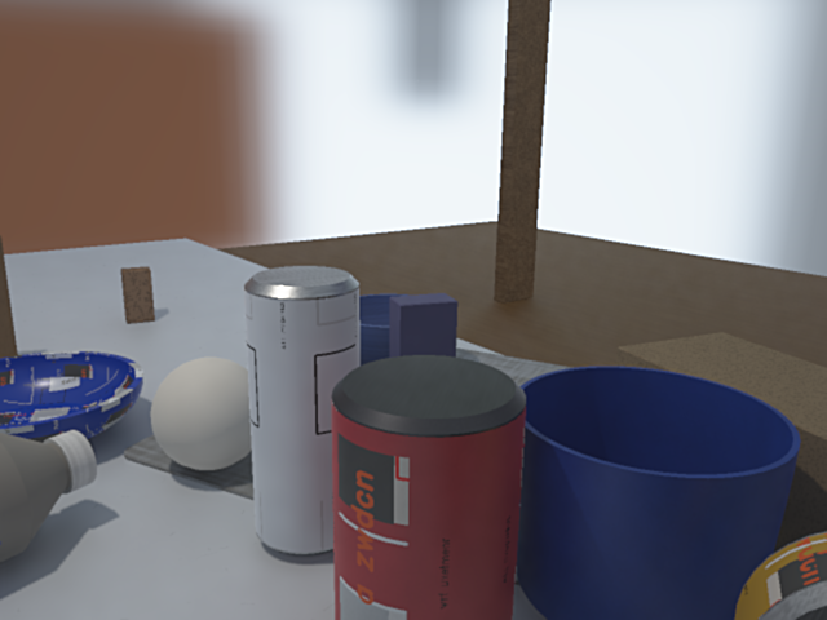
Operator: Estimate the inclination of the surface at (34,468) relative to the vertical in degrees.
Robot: 28
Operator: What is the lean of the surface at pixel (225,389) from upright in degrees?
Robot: 43
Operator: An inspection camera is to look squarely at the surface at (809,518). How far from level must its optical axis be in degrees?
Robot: 0
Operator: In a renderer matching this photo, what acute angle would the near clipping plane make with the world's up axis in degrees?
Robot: 15
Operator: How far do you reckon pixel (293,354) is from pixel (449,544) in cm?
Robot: 11.0
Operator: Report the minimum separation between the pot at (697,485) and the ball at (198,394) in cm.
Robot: 15.7
